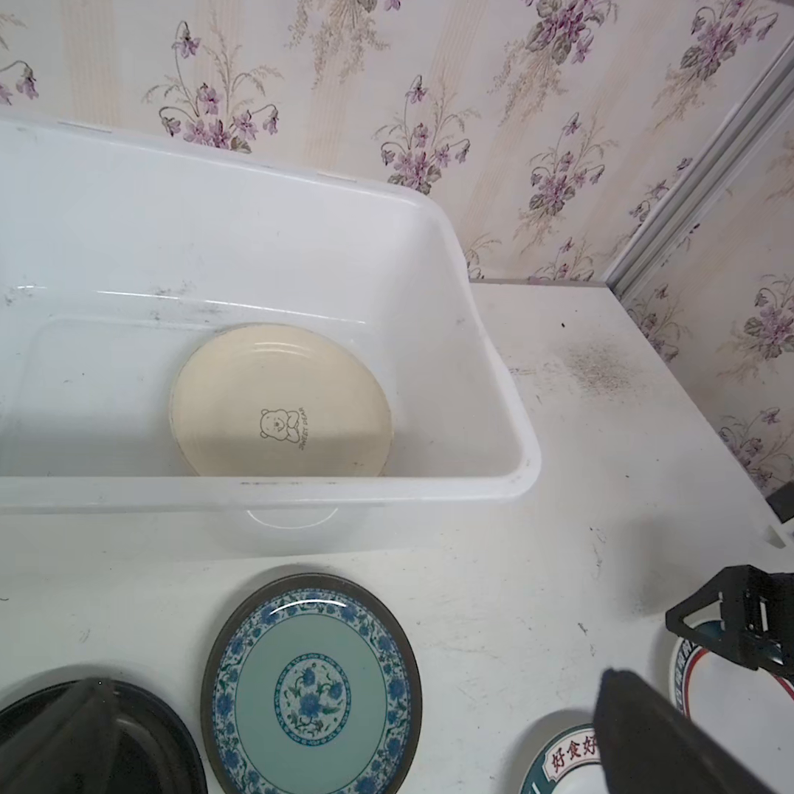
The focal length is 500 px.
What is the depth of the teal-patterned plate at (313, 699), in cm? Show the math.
Actual size ~ 14.9 cm
Edges: (202, 706), (420, 706)
Size in the image = 420 - 202 = 218 px
Depth = focal length * actual size / size in the image = 500 * 14.9 / 218 = 34.2 cm
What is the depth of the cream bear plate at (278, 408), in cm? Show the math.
Actual size ~ 19.5 cm
Edges: (170, 400), (386, 400)
Size in the image = 386 - 170 = 216 px
Depth = focal length * actual size / size in the image = 500 * 19.5 / 216 = 45.1 cm
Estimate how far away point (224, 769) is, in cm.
30.1
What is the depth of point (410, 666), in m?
0.363
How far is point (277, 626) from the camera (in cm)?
36.3
